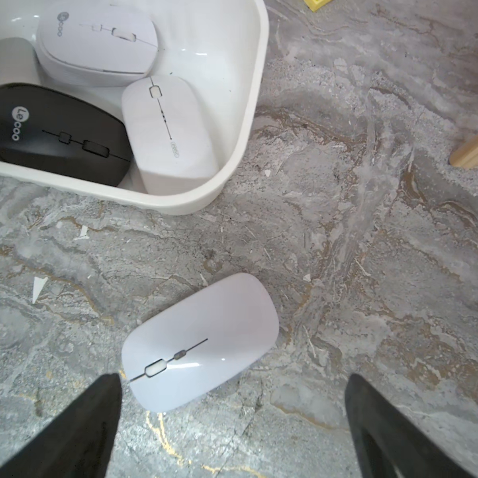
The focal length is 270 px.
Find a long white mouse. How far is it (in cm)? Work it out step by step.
Pixel: (169, 138)
Opposite edges: (131, 145), (204, 122)
Apparent size = √((204 − 131)² + (145 − 122)²) = 77 px
Actual size ≈ 5.7 cm
Depth = focal length × actual size ÷ apparent size = 270 × 5.7 ÷ 77 = 20.0 cm
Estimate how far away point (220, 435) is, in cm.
19.1
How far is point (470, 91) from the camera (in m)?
0.251
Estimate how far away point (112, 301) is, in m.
0.204
